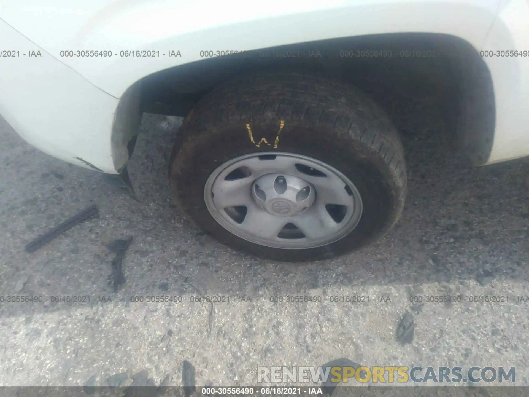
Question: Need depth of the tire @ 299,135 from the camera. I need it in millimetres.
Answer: The tire @ 299,135 has a depth from the camera of 1467 millimetres.

